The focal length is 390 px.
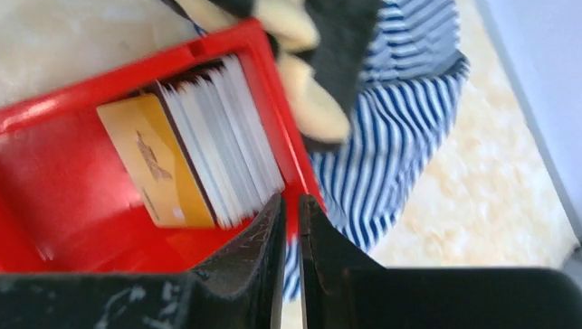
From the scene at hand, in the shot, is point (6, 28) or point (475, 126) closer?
point (6, 28)

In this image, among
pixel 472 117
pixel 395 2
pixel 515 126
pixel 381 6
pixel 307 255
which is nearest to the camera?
pixel 307 255

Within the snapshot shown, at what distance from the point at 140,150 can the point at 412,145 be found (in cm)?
18.4

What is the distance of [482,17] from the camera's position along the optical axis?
36.1 cm

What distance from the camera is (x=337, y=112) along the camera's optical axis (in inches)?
9.57

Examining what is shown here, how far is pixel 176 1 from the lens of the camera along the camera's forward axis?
21.4 centimetres

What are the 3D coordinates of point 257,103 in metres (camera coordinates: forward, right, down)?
(0.216, -0.018, -0.034)

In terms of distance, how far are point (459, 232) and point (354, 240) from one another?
15.8cm

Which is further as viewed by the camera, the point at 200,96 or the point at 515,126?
the point at 515,126

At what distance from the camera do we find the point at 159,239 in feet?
0.840

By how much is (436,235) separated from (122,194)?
0.299m

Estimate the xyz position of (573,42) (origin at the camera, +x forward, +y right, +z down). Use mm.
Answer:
(336, 254, -110)

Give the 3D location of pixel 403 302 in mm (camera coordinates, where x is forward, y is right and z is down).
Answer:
(32, 9, 11)

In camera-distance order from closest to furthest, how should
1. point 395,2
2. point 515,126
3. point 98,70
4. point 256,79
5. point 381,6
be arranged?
1. point 256,79
2. point 98,70
3. point 381,6
4. point 395,2
5. point 515,126

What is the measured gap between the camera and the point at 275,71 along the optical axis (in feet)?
0.654

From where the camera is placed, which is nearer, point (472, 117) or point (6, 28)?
point (6, 28)

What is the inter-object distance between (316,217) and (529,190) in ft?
1.437

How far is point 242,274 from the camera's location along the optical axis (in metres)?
0.077

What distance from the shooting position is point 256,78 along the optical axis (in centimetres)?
20.3

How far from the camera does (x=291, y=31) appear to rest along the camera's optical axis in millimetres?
204

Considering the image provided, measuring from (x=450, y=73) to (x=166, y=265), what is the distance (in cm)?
24.4

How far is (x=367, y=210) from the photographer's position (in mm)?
317
